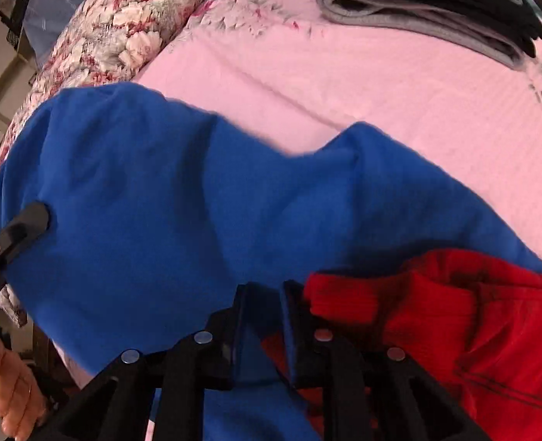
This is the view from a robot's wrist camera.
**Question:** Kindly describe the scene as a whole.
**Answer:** Dark gripper fingers extend over a blue cloth and a red fabric item with visible stitching. Beneath them is a pink covering with a floral pattern, and folded grey and black fabrics lie near the top right corner. Part of a person's hand is visible at the lower left edge.

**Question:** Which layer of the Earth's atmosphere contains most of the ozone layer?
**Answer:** The stratosphere contains most of the ozone layer.

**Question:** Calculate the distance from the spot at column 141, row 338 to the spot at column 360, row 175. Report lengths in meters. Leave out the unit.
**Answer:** 0.156

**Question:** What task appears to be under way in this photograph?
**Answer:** A gripper appears to be handling pieces of fabric or clothing, possibly to fold or sort them.

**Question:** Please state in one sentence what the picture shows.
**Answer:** The picture shows a close view of coloured fabrics lying on a pink surface, with black gripper parts in the foreground.

